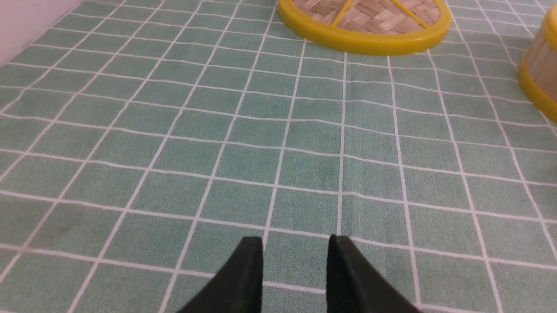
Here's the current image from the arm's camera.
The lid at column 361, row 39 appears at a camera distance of 43.9 centimeters.
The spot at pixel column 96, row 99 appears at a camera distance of 35.5 centimeters.
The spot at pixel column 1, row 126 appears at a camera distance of 32.2 centimeters.
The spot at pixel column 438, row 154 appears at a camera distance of 33.1 centimeters.
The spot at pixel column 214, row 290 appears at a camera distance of 8.4 centimeters.
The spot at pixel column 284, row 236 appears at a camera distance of 26.1 centimeters.
